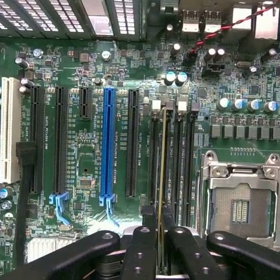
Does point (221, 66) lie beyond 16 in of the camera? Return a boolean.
False
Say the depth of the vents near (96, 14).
Approximately 6.3 in.
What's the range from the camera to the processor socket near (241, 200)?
Approximately 7.8 in.
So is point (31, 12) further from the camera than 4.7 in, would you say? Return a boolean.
True
